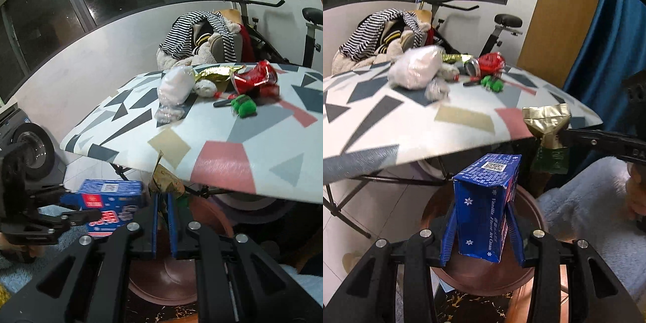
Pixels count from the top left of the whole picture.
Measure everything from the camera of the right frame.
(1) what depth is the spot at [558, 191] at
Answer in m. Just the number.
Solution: 0.367
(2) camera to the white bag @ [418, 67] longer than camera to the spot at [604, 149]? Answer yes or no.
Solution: yes
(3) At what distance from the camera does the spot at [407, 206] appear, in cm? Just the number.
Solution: 57.7
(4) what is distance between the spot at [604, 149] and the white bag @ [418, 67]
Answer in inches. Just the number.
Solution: 12.1
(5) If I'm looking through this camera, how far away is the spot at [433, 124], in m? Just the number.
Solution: 0.192
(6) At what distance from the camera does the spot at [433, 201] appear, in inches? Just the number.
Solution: 10.9
